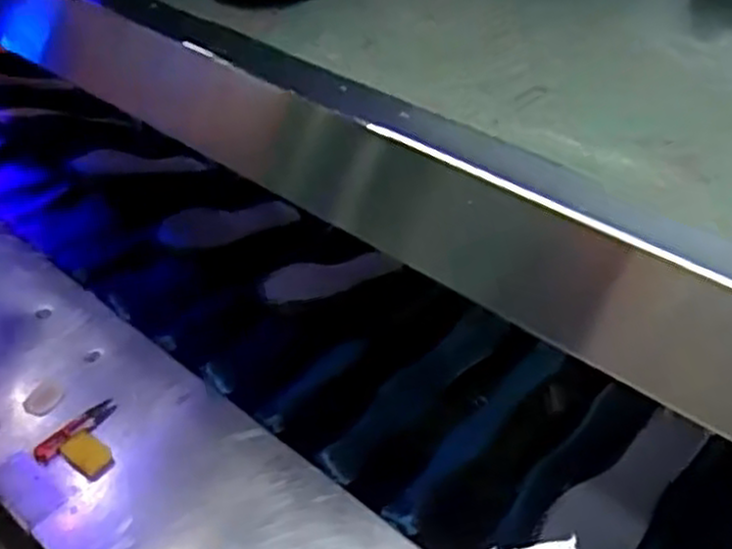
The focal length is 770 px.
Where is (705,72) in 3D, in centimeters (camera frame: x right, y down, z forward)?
(25.0, -15.1, 59.6)

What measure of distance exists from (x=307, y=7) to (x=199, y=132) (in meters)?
0.15

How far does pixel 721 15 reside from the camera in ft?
2.21

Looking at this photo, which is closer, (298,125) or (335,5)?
(298,125)

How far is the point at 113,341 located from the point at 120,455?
173 millimetres

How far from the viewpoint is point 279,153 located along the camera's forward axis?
0.58 m

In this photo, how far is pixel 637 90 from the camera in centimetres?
56.3

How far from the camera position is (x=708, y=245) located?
0.42 meters

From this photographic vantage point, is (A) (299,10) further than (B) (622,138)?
Yes

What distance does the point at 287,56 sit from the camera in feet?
1.84

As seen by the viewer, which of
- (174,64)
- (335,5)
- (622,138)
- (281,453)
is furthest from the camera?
(281,453)

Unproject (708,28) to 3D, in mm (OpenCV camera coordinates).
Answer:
(277, -200, 654)

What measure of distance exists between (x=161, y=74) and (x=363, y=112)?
0.640 feet

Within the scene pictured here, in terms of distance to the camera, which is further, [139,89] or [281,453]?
[281,453]

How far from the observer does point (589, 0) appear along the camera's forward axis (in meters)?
0.70

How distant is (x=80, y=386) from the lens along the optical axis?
2.842 feet

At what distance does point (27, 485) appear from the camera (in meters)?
0.76

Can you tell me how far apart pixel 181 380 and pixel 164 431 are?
0.07 m

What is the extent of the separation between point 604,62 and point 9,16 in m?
0.56

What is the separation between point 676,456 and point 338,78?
1.849 ft

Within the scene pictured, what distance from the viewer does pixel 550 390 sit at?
104.1cm

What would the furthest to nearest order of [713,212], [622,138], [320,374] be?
[320,374], [622,138], [713,212]

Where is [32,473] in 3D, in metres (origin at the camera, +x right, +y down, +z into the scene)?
(-0.345, 0.205, 0.769)
